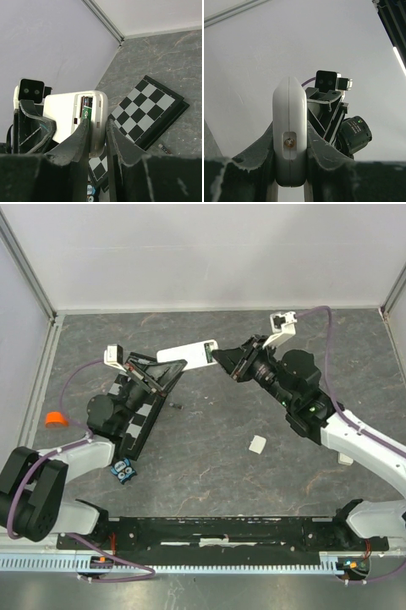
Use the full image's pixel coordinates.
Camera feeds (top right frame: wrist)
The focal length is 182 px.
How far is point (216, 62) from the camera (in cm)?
79.1
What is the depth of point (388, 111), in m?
0.862
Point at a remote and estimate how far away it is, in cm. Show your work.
Location: (289, 122)
Edge pixels: (289, 77), (289, 186)
Size in pixels = 186 - 77 = 109 px
Actual size ~ 5.7 cm
Distance = focal length * actual size / size in pixels = 182 * 5.7 / 109 = 9.5 cm
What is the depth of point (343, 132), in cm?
33.4
